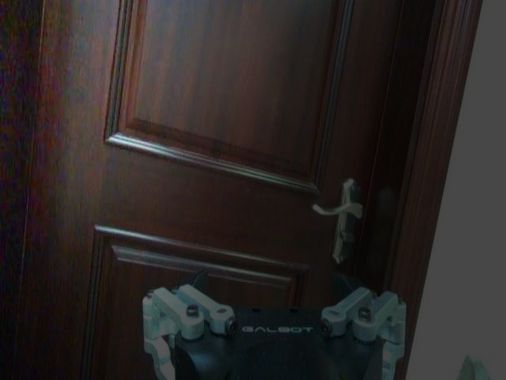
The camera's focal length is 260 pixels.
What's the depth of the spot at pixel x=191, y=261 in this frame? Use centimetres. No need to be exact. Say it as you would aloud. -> fifty-five centimetres
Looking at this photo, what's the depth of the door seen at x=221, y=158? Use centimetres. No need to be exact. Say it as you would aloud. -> fifty-four centimetres
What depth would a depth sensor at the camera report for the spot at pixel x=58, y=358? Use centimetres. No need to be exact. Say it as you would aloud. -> fifty-two centimetres
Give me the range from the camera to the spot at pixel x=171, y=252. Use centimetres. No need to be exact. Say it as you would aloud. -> fifty-four centimetres
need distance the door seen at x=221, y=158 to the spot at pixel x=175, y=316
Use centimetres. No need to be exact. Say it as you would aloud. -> forty-one centimetres
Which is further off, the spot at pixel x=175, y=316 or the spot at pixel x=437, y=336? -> the spot at pixel x=437, y=336
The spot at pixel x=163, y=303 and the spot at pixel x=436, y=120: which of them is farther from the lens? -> the spot at pixel x=436, y=120
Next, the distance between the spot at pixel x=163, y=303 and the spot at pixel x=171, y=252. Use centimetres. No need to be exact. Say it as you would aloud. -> forty-one centimetres
